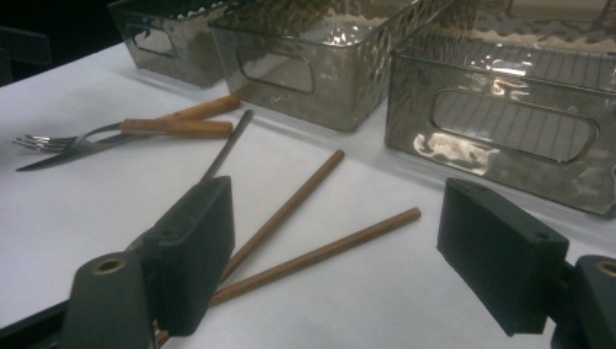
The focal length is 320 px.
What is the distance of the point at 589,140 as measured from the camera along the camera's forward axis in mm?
165

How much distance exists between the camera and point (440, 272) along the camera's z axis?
17.5cm

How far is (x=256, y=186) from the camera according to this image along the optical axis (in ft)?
0.777

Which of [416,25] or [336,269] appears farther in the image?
[416,25]

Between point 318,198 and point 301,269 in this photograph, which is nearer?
point 301,269

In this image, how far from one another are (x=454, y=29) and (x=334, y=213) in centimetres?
23.3

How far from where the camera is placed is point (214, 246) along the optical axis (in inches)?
3.23

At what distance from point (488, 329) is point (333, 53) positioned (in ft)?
0.628

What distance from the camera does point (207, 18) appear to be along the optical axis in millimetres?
325

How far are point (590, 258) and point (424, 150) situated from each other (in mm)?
173

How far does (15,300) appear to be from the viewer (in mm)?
184

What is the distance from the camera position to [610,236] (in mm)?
181

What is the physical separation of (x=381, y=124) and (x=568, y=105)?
13.9cm

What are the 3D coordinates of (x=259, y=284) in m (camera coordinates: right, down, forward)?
(-0.027, 0.061, 0.176)

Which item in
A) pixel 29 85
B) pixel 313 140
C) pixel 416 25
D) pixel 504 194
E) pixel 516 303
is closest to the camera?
pixel 516 303

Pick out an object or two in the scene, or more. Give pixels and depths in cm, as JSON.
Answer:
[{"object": "fork tines", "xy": [39, 141], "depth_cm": 29.8}, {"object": "chopsticks", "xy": [327, 252], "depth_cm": 18.5}]

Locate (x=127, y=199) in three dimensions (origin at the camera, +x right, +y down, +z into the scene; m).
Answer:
(-0.136, 0.018, 0.238)

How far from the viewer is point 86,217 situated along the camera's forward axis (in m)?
0.228
